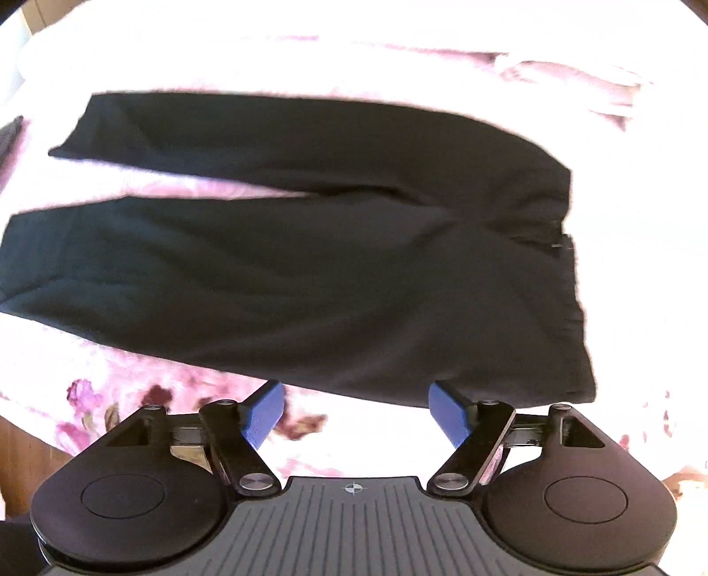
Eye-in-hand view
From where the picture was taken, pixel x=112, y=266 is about 367 mm away.
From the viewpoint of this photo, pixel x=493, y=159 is 445 mm away.
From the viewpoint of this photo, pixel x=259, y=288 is 378 mm away.
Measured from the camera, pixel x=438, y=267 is 398 mm away.
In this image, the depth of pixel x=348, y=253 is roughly 394 mm.
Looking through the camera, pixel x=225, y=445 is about 73 mm away.
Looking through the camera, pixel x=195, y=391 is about 352 mm away.
